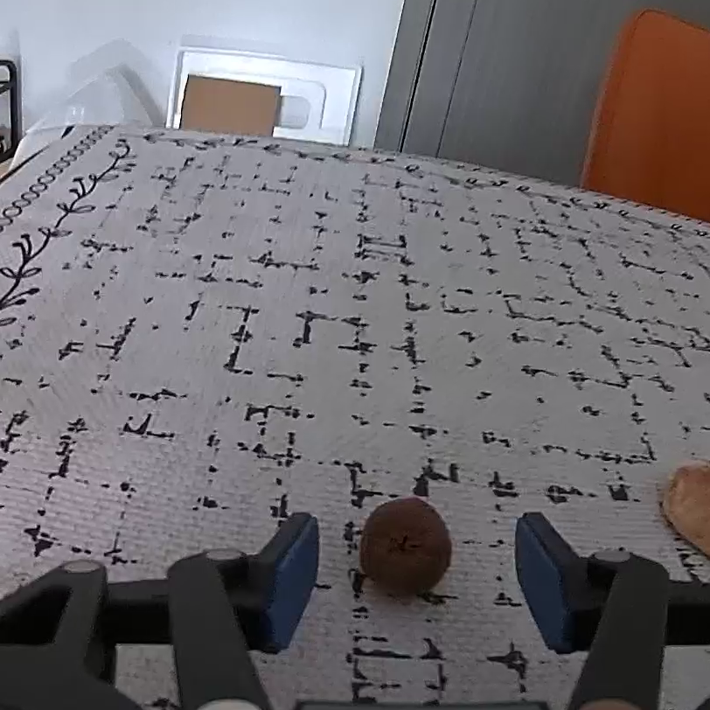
Prompt: the small round brown fruit @ x=405, y=545 broader than 1 cm
Return a boolean.
Response: true

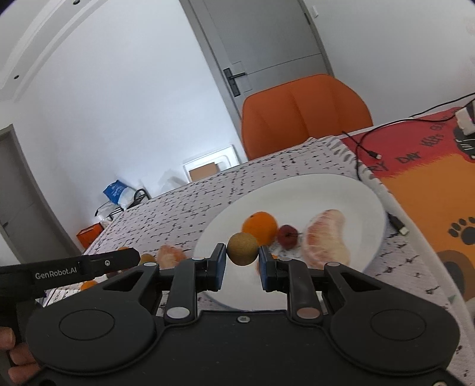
Prompt: the red fruit @ x=287, y=235 broader than 4 cm
Return a boolean.
Response: false

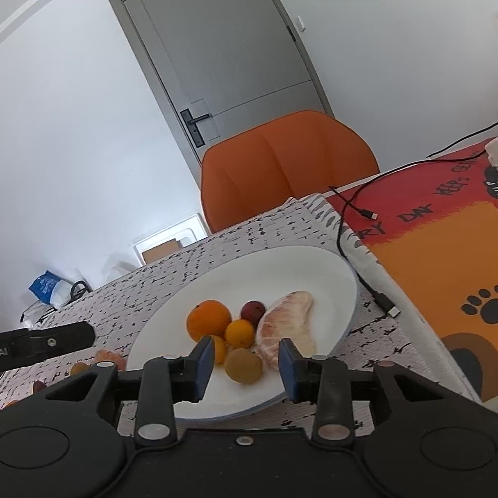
Prompt: the brown fruit @ x=244, y=365 broader than 4.7 cm
Return a boolean.
Response: false

